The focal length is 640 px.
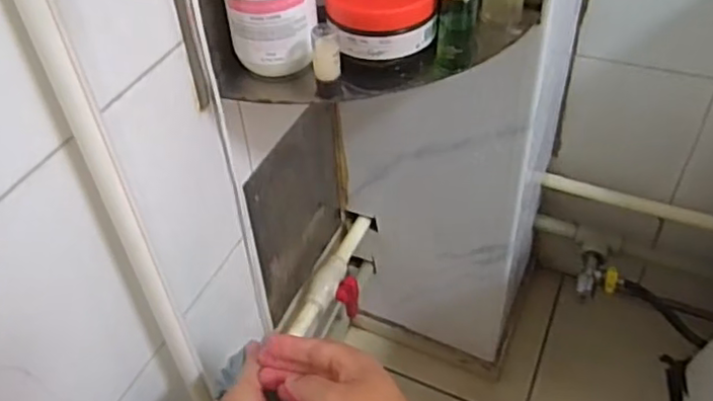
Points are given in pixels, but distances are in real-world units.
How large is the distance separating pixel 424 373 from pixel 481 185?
408mm

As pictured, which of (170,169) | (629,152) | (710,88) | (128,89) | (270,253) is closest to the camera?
(128,89)

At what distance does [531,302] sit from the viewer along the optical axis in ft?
3.839

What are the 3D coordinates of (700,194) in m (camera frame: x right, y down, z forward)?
(0.486, -0.010, 0.968)

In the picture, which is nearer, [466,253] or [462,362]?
[466,253]

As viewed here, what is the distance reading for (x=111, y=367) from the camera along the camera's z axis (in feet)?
1.799

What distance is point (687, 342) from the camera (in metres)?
1.092

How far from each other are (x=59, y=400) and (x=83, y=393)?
2.6 centimetres

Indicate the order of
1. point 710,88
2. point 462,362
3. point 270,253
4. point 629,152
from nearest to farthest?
point 270,253
point 710,88
point 629,152
point 462,362

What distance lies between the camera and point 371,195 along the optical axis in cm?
93.1

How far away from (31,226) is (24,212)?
13mm

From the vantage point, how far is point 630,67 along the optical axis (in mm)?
905

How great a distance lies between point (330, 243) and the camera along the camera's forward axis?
95.4 cm

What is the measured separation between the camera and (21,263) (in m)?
0.416

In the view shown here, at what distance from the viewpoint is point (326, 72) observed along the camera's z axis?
508mm

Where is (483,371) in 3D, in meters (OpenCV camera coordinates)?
(0.202, 0.274, 1.085)

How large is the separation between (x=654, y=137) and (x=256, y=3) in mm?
686

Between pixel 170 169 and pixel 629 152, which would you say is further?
pixel 629 152

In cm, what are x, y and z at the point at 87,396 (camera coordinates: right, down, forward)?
(-22.5, 16.4, 53.1)

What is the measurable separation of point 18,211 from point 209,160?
21.3cm

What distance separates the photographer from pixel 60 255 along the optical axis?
445mm

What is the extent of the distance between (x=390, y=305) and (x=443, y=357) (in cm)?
12.0

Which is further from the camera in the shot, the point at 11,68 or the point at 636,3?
the point at 636,3
